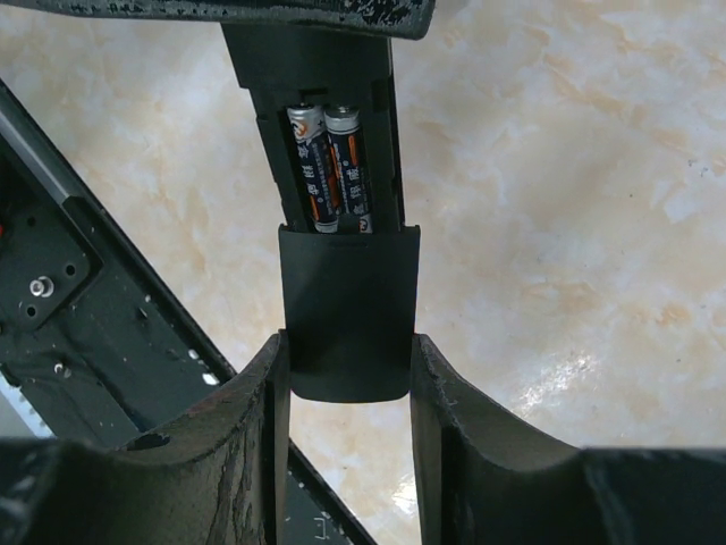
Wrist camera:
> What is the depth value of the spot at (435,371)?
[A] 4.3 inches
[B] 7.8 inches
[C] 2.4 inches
[A] 4.3 inches
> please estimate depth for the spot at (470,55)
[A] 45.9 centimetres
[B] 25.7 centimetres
[B] 25.7 centimetres
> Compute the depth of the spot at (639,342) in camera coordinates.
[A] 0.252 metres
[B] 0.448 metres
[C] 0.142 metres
[A] 0.252 metres
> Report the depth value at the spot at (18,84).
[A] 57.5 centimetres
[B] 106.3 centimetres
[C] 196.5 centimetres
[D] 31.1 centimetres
[D] 31.1 centimetres
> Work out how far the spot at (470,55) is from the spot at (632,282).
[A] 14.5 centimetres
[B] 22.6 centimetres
[A] 14.5 centimetres
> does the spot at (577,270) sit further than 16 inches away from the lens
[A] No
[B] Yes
[A] No
